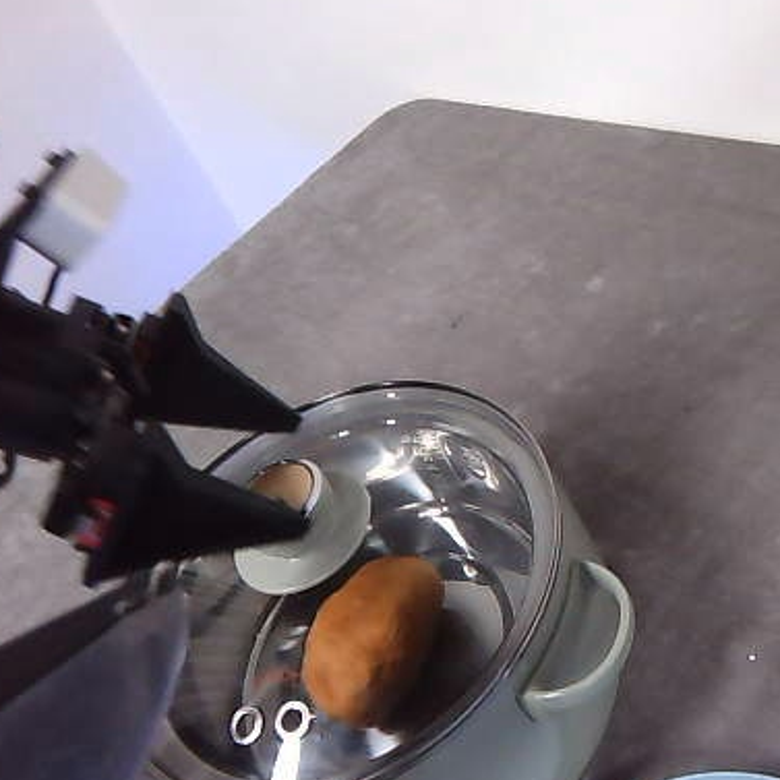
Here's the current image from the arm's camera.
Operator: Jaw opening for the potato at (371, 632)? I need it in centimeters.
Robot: 6
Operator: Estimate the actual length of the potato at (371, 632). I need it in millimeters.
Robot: 89
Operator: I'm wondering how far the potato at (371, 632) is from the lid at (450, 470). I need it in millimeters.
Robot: 105
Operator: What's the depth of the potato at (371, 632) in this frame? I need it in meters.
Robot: 0.47
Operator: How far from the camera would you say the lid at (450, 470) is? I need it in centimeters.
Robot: 53
